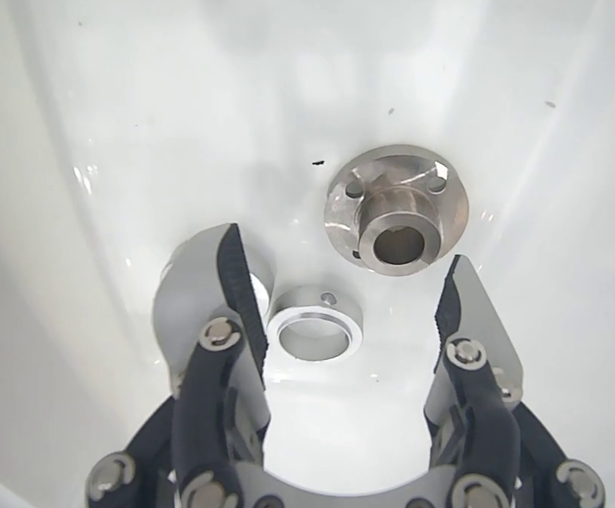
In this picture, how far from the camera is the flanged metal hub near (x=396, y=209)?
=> 12.1 cm
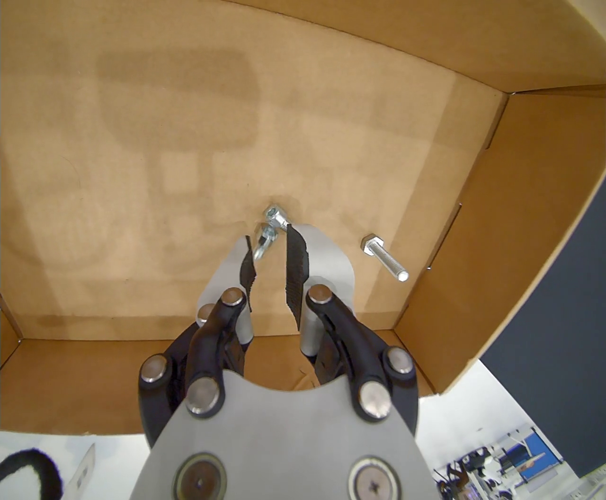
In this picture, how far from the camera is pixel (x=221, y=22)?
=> 9.1 cm
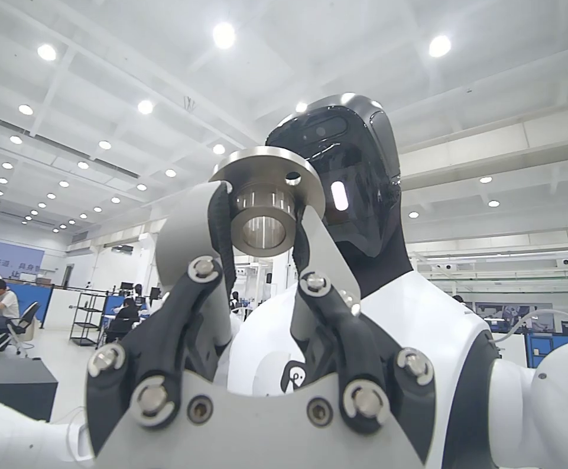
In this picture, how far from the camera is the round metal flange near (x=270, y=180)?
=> 12.0 cm
